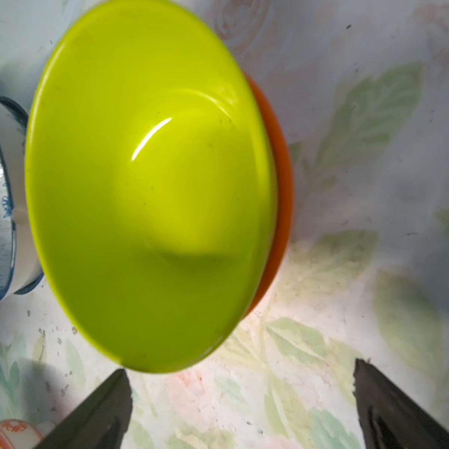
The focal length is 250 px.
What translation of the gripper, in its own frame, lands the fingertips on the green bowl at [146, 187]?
left 4.8 cm; up 4.9 cm; forward 6.5 cm
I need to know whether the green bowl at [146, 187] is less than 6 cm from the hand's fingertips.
no
